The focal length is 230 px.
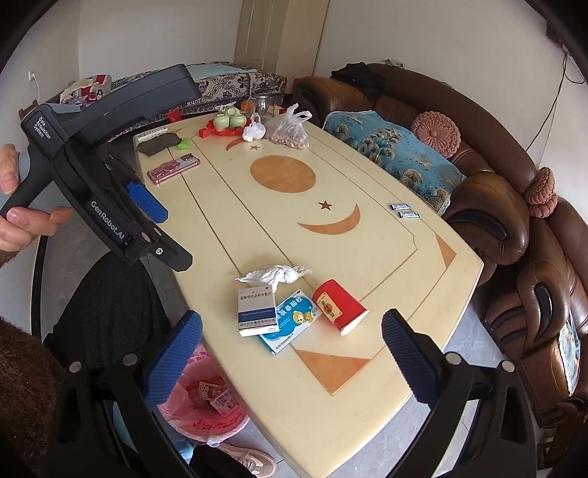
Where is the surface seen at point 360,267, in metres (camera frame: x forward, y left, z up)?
(0.476, -0.151, -0.043)

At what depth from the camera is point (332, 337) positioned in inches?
14.62

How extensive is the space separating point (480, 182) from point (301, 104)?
4.496 feet

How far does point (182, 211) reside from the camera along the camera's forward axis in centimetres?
50.4

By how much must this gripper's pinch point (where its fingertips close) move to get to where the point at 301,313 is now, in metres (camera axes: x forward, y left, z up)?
(0.239, -0.017, -0.073)

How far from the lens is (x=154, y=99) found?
0.304 ft

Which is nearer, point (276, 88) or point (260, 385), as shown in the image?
point (260, 385)

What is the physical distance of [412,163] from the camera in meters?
1.017

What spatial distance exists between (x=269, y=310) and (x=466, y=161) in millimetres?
1556

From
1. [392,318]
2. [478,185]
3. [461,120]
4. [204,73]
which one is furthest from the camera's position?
[204,73]

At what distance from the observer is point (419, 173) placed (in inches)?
38.80

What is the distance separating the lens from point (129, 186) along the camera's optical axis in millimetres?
174

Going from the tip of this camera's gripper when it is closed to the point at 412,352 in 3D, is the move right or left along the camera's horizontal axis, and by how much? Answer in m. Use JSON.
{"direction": "right", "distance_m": 0.049}

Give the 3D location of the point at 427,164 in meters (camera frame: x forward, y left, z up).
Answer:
(1.020, -0.753, 0.459)

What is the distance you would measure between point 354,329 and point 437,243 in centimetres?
40.5

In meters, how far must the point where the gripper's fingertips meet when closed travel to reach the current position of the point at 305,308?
0.256

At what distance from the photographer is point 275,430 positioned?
0.853 feet

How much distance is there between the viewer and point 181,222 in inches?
18.96

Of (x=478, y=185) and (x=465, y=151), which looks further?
(x=465, y=151)

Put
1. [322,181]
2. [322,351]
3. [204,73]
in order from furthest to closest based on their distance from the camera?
1. [204,73]
2. [322,181]
3. [322,351]

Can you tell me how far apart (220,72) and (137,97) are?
2197 mm

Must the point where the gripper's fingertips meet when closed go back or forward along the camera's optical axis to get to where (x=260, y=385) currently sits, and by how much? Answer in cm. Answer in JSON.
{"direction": "forward", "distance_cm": 17.6}

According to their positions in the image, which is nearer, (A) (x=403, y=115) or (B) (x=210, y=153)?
(B) (x=210, y=153)

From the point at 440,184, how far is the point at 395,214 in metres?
0.593

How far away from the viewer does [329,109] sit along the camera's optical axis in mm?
1332

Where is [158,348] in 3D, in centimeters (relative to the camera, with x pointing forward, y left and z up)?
(7.3, 5.4, -4.0)

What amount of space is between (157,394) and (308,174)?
0.679 metres
